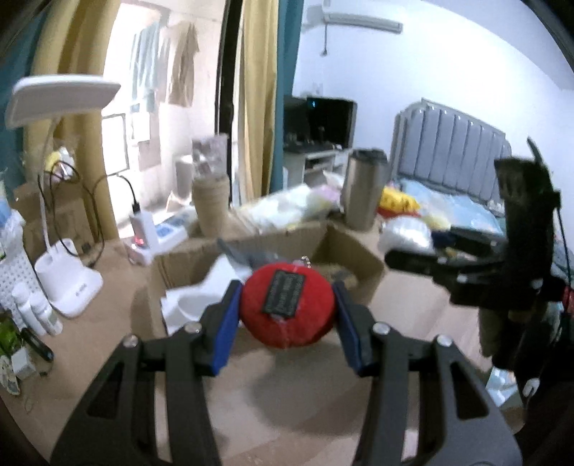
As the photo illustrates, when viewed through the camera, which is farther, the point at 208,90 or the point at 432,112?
the point at 432,112

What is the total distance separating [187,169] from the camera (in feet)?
7.296

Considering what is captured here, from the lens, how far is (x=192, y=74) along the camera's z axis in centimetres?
118.0

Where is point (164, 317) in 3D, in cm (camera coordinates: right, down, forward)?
(-12.8, 9.0, 19.4)

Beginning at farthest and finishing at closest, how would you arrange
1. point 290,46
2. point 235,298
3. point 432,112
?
point 432,112 → point 290,46 → point 235,298

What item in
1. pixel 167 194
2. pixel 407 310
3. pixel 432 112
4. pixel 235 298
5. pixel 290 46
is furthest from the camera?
pixel 167 194

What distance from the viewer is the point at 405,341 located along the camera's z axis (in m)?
0.064

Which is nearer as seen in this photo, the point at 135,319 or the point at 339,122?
the point at 135,319

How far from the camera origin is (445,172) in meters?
1.738

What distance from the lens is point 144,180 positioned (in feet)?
6.616

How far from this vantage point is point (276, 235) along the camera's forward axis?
0.992 feet

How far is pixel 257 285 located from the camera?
0.350ft

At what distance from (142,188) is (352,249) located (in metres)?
2.460

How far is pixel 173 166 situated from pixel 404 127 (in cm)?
254.0

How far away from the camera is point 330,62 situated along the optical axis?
5.473ft

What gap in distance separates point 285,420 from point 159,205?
2.594m

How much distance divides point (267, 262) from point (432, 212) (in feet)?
1.341

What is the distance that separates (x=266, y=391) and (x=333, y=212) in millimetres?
409

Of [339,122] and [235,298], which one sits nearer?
[235,298]

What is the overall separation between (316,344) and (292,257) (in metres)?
0.138

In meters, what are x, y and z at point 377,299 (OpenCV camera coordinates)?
(0.132, 0.098, 0.288)

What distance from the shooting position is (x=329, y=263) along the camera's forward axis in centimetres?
35.2

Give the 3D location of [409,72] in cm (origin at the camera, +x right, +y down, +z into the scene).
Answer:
(120.0, -154.2, 145.4)
